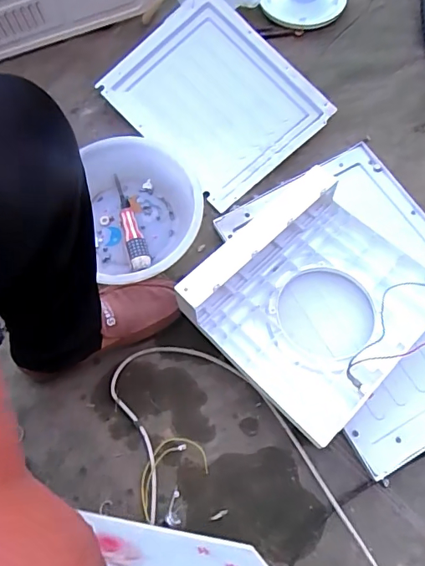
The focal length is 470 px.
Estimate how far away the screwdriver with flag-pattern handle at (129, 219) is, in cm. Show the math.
Opposite edges: (116, 175), (142, 270)
Real size ~ 16.8 cm
Apparent size = sqrt((142 - 116)**2 + (270 - 175)**2) = 98 px
Depth = focal length * real size / apparent size = 470 * 16.8 / 98 = 80.6 cm
